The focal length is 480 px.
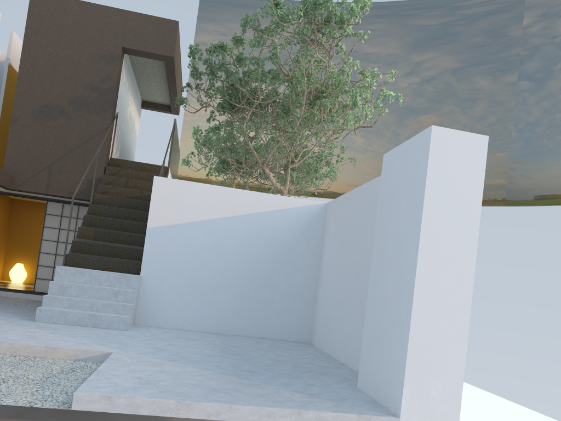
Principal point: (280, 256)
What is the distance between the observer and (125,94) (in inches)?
406

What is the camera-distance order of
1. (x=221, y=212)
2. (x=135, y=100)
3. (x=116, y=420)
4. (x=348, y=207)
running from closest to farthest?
(x=116, y=420)
(x=348, y=207)
(x=221, y=212)
(x=135, y=100)

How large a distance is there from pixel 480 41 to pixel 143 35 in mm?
15246

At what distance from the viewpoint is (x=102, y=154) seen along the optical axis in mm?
9205

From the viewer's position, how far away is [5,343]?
4.65m

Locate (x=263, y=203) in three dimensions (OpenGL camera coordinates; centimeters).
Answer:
(-26, 82, -757)

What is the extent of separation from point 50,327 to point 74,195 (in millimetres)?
2244

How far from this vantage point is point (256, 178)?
647 inches

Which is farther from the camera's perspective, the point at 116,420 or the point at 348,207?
the point at 348,207

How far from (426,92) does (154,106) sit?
1235cm

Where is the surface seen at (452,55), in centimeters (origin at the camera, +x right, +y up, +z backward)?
(709, 827, -1990)

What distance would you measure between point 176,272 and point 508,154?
612 inches

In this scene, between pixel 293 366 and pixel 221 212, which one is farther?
pixel 221 212

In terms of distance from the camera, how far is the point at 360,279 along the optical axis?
5756mm

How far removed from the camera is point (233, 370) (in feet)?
15.3

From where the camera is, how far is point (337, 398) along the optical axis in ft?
13.2

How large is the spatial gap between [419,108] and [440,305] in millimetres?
18403

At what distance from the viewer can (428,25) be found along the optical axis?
67.1 feet

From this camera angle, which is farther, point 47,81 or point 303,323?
point 47,81

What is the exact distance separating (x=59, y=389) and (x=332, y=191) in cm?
1829

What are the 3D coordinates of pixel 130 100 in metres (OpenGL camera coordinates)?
(-3.42, 3.55, -10.99)

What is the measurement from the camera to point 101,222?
26.3ft

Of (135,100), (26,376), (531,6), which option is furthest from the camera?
(531,6)
